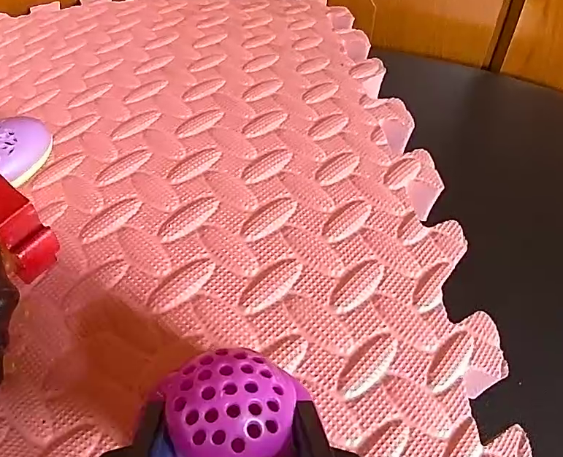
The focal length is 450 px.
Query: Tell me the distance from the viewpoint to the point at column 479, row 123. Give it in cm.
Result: Approx. 26.9 centimeters.
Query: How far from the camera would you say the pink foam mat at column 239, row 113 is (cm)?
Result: Approx. 22.3 centimeters.
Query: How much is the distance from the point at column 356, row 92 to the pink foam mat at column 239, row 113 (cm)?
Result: Approx. 7.2 centimeters.
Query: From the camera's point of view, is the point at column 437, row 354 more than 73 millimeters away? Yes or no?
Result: Yes.
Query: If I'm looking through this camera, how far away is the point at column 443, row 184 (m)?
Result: Approx. 0.213 meters.
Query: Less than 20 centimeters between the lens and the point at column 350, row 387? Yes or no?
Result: Yes.
